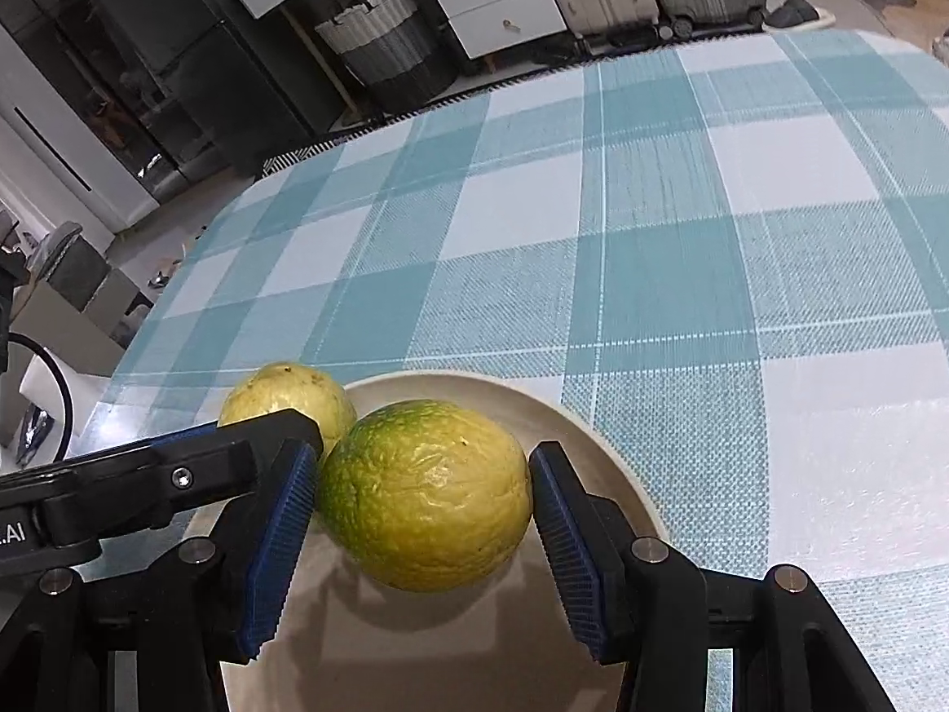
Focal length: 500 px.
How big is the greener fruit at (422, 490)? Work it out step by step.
Real span ≈ 4.7 cm
Edges: (349, 430), (506, 559)
Span in the image = √((506 − 349)² + (559 − 430)²) = 203 px
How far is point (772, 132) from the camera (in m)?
0.196
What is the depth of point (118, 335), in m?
1.515
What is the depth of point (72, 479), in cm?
9.2
